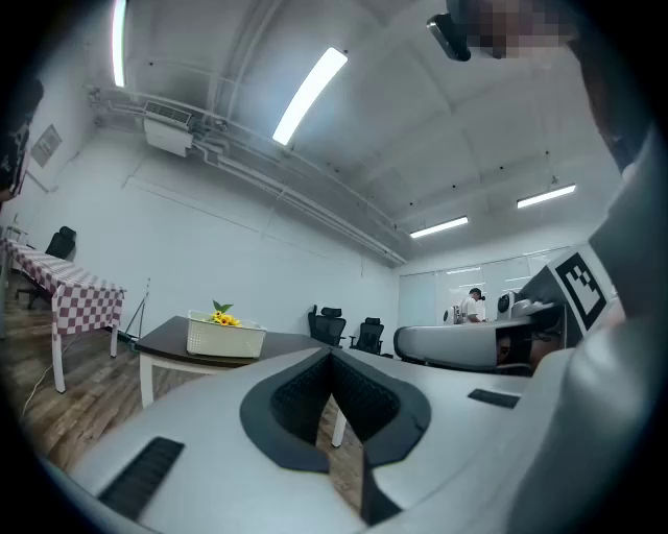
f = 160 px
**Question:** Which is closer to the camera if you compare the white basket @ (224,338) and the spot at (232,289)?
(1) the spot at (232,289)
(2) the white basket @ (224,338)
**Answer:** (2)

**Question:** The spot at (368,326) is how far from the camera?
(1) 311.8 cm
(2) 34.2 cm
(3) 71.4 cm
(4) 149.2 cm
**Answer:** (1)

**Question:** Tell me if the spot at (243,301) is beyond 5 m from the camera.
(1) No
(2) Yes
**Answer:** (1)

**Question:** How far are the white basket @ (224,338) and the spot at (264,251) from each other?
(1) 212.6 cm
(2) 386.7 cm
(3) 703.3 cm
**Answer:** (1)

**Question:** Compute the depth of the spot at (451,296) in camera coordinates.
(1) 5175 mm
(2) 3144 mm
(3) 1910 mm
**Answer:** (2)

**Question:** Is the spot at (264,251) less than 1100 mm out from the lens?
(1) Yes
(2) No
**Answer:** (2)

